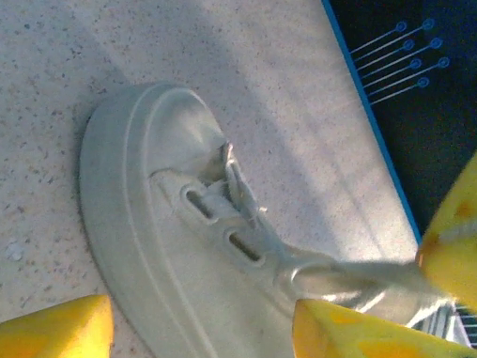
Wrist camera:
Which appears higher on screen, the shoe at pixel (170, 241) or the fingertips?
the shoe at pixel (170, 241)
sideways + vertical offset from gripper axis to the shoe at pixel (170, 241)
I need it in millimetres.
left by 15 millimetres, down by 31 millimetres
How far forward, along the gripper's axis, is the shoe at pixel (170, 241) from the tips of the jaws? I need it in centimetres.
7.5 centimetres
